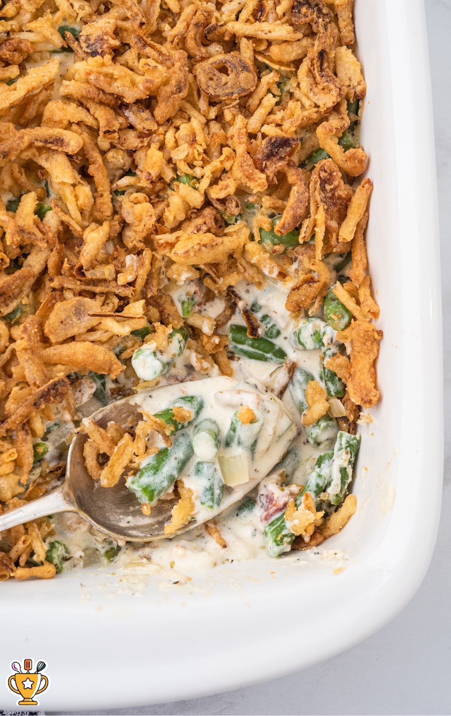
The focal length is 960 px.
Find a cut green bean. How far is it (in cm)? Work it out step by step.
Position in the image: (161, 470)
Edges: (136, 497), (190, 439)
Size in pixels = √((190 - 136)² + (497 - 439)²) = 79 px
Real size ≈ 2.8 cm
Distance from the camera = focal length · real size / size in pixels = 960 · 2.8 / 79 = 34.0 cm
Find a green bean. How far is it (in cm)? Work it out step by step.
Position in the image: (279, 524)
Edges: (268, 553), (333, 453)
Size in pixels = √((333 - 268)² + (553 - 453)²) = 119 px
Real size ≈ 4.2 cm
Distance from the camera = focal length · real size / size in pixels = 960 · 4.2 / 119 = 33.9 cm
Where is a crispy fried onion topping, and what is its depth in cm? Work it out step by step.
Position in the image: (362, 361)
Edges: (360, 321), (363, 406)
Size in pixels = √((363 - 360)² + (406 - 321)²) = 85 px
Real size ≈ 3.0 cm
Distance from the camera = focal length · real size / size in pixels = 960 · 3.0 / 85 = 33.9 cm
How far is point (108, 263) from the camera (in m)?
0.353
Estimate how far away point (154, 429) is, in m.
0.336
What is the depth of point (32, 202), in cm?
34.6
